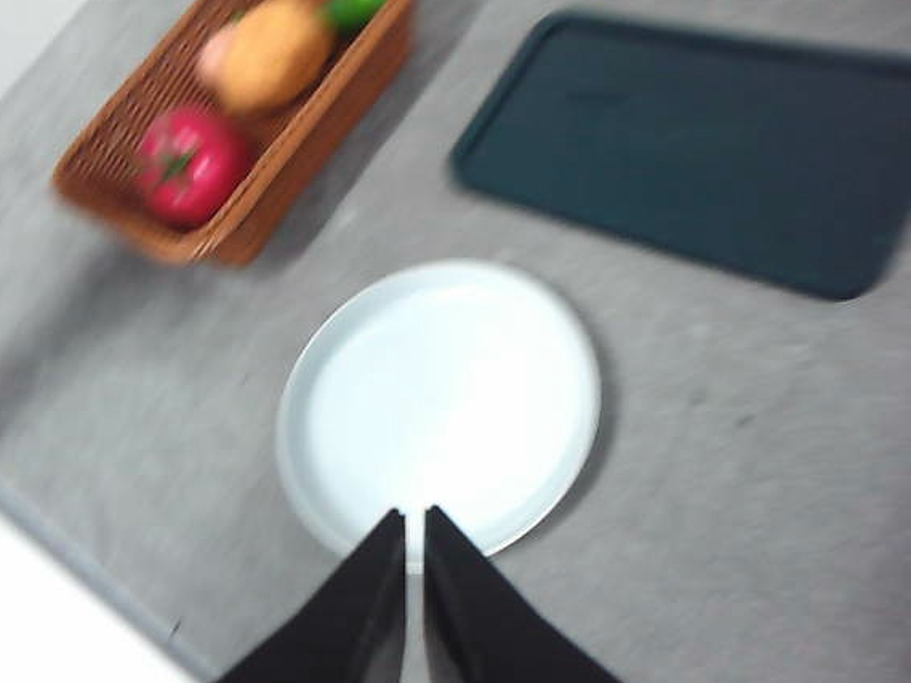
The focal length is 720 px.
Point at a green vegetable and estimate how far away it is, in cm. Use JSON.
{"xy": [354, 7], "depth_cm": 53.5}
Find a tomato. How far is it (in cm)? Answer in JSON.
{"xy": [194, 155], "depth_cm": 50.3}
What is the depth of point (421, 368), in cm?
43.2
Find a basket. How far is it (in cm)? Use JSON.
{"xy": [296, 136], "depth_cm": 47.3}
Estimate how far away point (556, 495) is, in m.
0.359
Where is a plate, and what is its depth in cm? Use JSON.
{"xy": [447, 391], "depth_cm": 41.9}
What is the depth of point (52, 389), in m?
0.535
